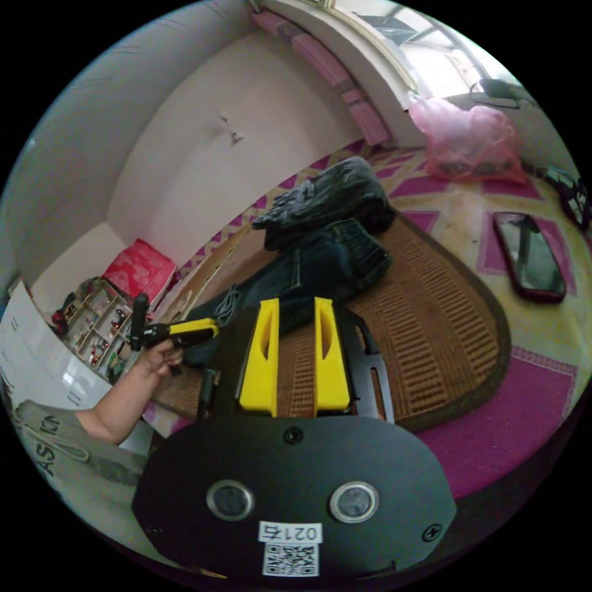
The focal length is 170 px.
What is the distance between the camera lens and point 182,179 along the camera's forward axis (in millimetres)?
1778

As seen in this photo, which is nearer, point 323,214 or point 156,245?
point 323,214

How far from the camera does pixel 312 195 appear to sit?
0.56 m

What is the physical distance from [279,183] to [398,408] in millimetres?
2316

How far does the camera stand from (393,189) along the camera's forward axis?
556mm

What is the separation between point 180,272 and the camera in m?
2.98

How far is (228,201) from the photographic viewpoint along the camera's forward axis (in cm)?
203.9

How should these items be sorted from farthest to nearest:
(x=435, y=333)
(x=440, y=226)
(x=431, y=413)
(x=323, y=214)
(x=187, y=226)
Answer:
(x=187, y=226) → (x=323, y=214) → (x=440, y=226) → (x=435, y=333) → (x=431, y=413)

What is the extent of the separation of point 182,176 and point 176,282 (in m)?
1.96

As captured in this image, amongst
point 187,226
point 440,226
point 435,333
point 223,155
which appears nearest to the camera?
point 435,333

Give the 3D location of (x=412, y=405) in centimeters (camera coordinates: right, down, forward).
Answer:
(12.8, 11.7, 15.1)

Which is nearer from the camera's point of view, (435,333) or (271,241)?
(435,333)

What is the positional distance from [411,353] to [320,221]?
0.41 meters

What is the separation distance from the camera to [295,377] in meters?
0.27

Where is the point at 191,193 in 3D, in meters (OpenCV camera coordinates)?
(-1.531, -1.525, 1.950)

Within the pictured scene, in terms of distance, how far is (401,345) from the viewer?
0.682 ft

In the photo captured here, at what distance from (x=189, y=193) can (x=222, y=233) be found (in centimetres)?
79.8

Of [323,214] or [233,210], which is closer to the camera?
[323,214]

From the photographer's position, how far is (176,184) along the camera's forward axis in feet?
5.97

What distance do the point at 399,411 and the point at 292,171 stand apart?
228.5 cm

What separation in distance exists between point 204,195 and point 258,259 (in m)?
2.07

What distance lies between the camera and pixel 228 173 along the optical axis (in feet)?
5.81

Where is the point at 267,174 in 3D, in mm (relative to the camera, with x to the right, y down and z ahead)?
(-378, -1521, 1779)
